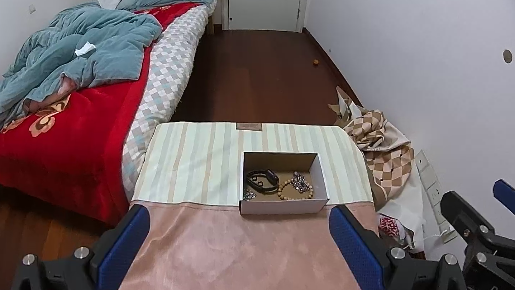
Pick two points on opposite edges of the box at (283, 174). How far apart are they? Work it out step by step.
Actual span ≈ 13.4 cm
Edges: (283, 152), (283, 214)
Apparent span = 214 - 152 = 62 px
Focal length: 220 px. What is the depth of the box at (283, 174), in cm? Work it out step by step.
Distance = focal length × actual span / apparent span = 220 × 13.4 / 62 = 47.5 cm
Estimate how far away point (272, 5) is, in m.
2.016
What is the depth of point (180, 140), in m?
0.579
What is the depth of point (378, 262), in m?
0.061
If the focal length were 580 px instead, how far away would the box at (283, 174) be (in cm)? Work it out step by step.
Distance = focal length × actual span / apparent span = 580 × 13.4 / 62 = 125.4 cm
